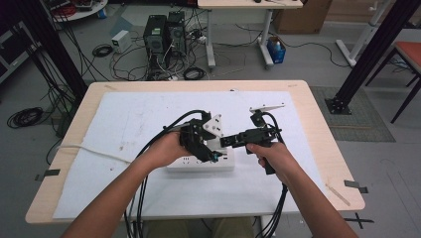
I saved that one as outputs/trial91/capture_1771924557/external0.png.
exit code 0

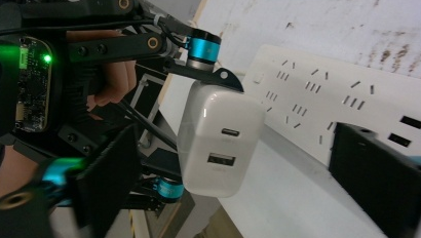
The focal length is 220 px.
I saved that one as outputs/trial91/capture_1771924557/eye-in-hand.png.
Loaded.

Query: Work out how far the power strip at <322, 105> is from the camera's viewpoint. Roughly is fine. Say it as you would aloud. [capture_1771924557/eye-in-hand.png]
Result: twenty centimetres
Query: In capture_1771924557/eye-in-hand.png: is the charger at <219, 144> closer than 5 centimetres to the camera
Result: no
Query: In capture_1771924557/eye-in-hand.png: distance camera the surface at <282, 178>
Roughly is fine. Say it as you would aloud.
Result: twenty-five centimetres
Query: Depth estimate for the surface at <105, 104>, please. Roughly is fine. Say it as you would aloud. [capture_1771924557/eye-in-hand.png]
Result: seventeen centimetres
